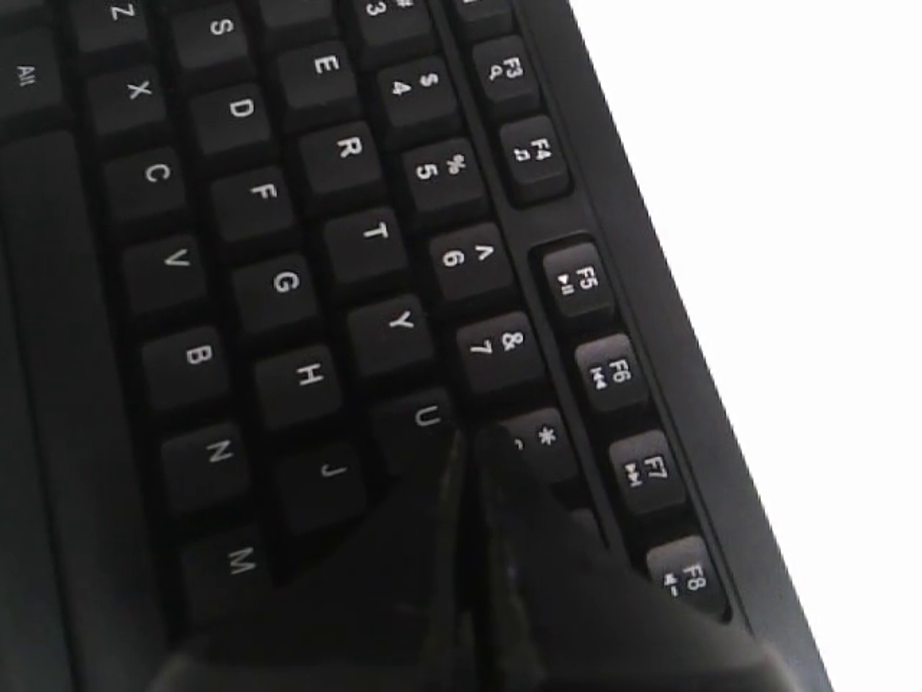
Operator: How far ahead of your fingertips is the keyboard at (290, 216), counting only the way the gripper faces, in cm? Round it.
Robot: About 4cm.
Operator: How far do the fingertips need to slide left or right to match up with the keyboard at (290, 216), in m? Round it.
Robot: Left 0.04m.
